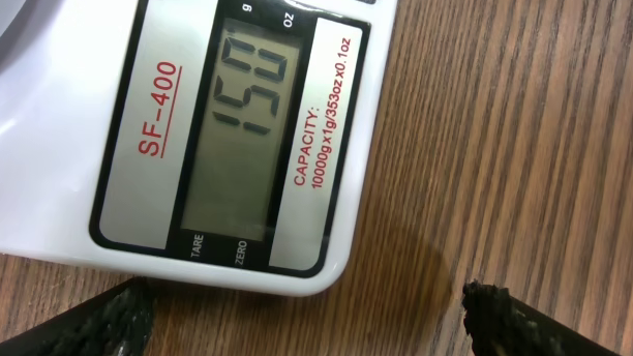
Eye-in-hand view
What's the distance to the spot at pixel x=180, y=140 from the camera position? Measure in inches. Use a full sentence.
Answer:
Relative to the camera, the spot at pixel x=180, y=140 sits at a depth of 3.1 inches.
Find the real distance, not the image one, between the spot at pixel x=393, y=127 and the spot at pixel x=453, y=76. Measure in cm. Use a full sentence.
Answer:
The spot at pixel x=393, y=127 and the spot at pixel x=453, y=76 sit about 2.6 centimeters from each other.
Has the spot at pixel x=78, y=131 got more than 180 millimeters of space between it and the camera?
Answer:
No.
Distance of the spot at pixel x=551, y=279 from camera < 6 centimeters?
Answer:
No.
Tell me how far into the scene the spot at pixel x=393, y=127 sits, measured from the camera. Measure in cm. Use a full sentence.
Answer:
From the lens, the spot at pixel x=393, y=127 is about 10.5 centimeters away.
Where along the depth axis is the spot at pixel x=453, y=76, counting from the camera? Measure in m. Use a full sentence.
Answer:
Looking through the camera, the spot at pixel x=453, y=76 is about 0.108 meters away.
